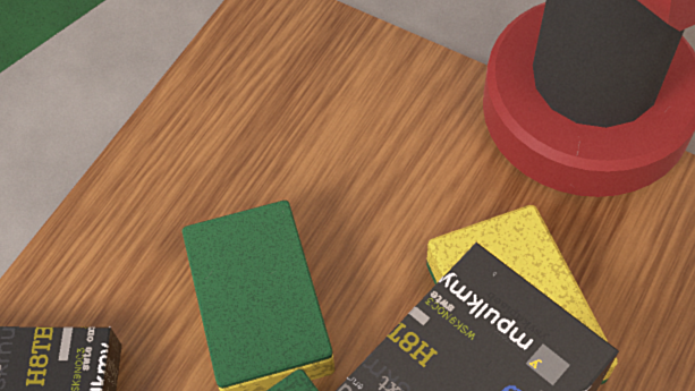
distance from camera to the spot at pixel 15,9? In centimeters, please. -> 174.4 centimetres.
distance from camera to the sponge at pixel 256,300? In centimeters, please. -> 49.3 centimetres.
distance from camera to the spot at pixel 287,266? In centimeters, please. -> 50.1 centimetres.
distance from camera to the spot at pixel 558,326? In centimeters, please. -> 30.9 centimetres.
